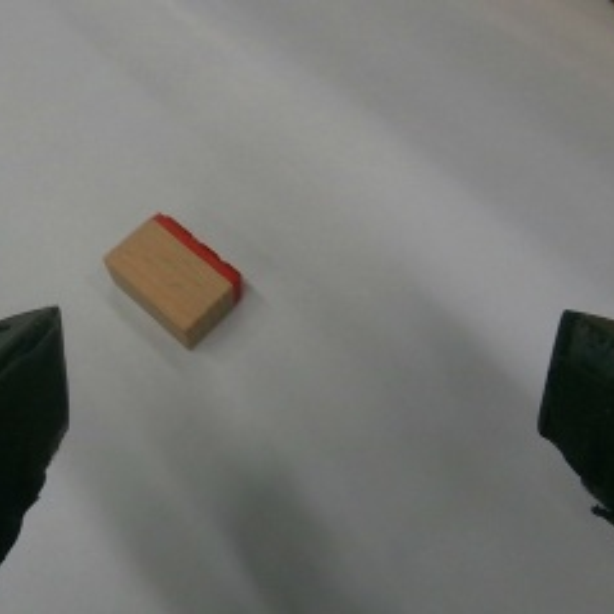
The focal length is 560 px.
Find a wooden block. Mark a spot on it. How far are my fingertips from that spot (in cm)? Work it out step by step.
Where the fingertips would meet: at (291, 339), depth ~ 11.2 cm
Wooden block: at (167, 269), depth ~ 16.3 cm
Ahead = object depth - fingertip depth = 16.3 - 11.2 = 5.1 cm
Right of the fingertips ~ -3.2 cm
Down from the fingertips ~ -1.7 cm
Straight-line distance = sqrt(ahead**2 + right**2 + down**2) = sqrt(5.1**2 + (-3.2)**2 + (-1.7)**2) = 6.3 cm
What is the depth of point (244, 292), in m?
0.178
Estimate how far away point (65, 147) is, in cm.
20.4
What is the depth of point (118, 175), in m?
0.198
